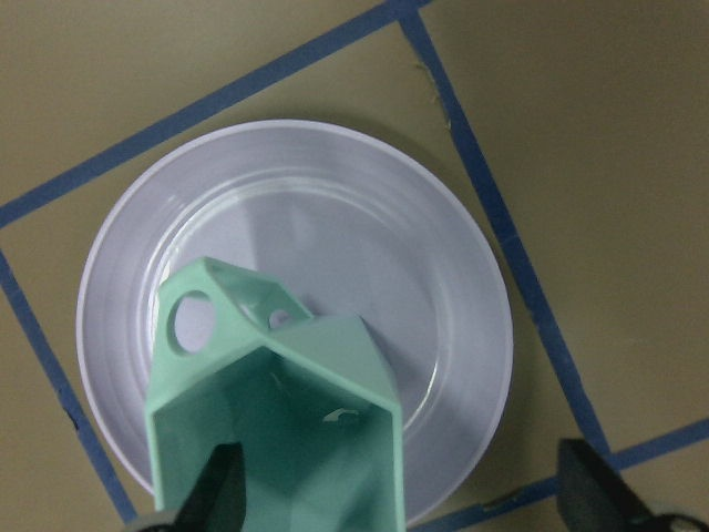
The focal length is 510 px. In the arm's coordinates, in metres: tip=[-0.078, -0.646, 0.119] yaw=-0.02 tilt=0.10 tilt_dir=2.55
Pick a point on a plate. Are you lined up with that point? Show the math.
Plate: pixel (316, 205)
Spot straight below the gripper: (400, 375)
Error right in the image ≈ -0.039 m
Error up in the image ≈ 0.082 m
Image right, in the arm's axes = (cos(yaw), sin(yaw)) = (cos(-0.02), sin(-0.02)) = (1.000, -0.020)
Image up, in the arm's axes = (-sin(yaw), cos(yaw)) = (0.020, 1.000)
Move = error right · image right + error up · image up = -0.039 · (1.000, -0.020) + 0.082 · (0.020, 1.000) = (-0.037, 0.083) m
Target = tip + move = (-0.078, -0.646) + (-0.037, 0.083) = (-0.115, -0.563) m
Length of the move = √((-0.037)² + 0.083²) = 0.091 m
Lined up (within 0.02 m)? 0.091 ≥ 0.02, so no
